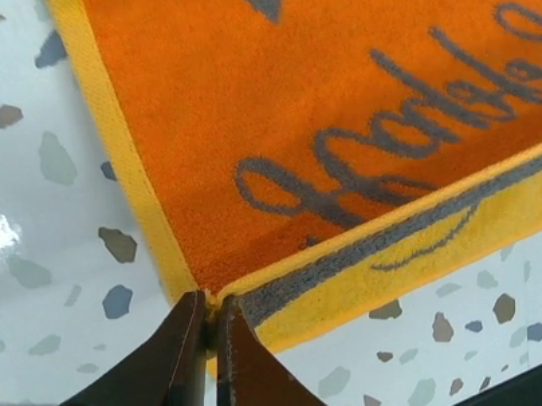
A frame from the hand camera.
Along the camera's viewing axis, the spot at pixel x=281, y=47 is 20.3 centimeters out.
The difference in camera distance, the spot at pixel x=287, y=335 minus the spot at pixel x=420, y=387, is -4.5 centimeters.
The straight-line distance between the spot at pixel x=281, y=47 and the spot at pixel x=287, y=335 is 12.9 centimeters.
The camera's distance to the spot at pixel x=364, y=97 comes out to 21.5 centimeters.
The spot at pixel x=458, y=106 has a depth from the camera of 22.4 centimeters.
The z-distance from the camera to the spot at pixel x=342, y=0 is 20.8 centimeters.
